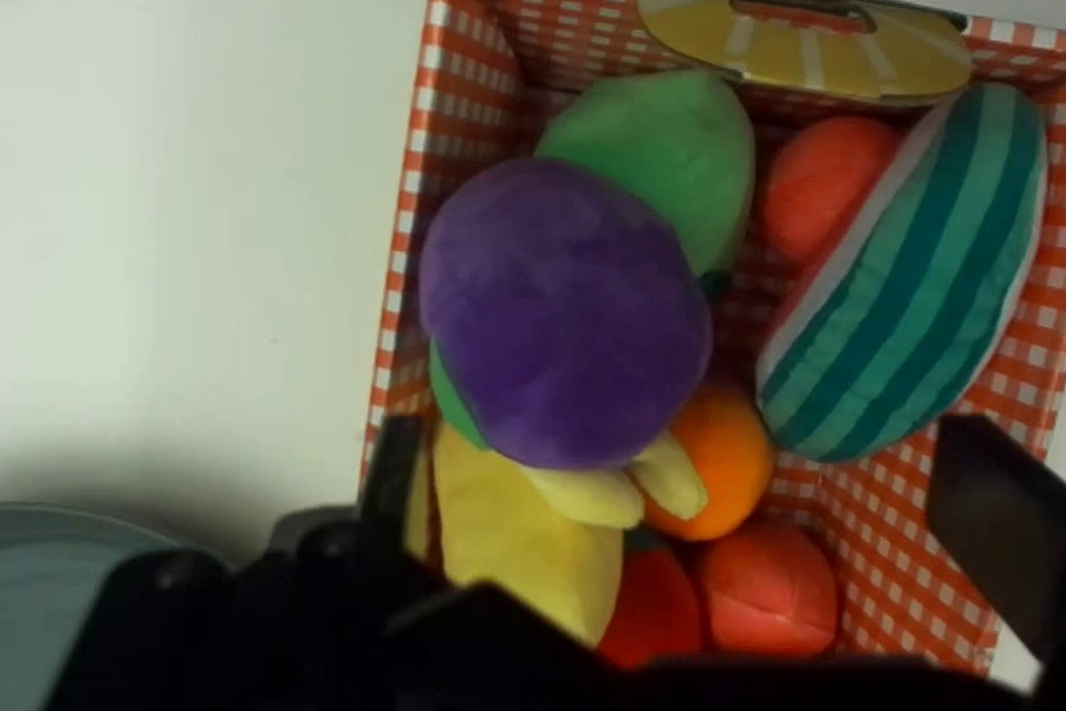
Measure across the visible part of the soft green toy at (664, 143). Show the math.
Real span ≈ 6.0 cm
Edges: (589, 88), (750, 207)
Span in the image = √((750 − 589)² + (207 − 88)²) = 200 px
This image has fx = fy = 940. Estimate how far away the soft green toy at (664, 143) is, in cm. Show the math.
Depth = focal length × real span ÷ span in the image = 940 × 6.0 ÷ 200 = 28.2 cm
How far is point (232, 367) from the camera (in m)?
0.36
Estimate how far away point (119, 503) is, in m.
0.37
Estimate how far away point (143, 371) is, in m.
0.36
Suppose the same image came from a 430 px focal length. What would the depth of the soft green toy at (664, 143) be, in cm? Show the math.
Depth = focal length × real span ÷ span in the image = 430 × 6.0 ÷ 200 = 12.9 cm
